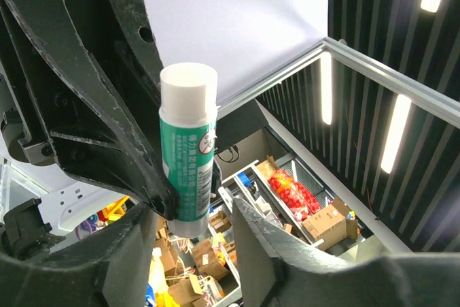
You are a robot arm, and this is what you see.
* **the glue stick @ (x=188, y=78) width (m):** 0.02
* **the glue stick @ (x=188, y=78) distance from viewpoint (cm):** 9
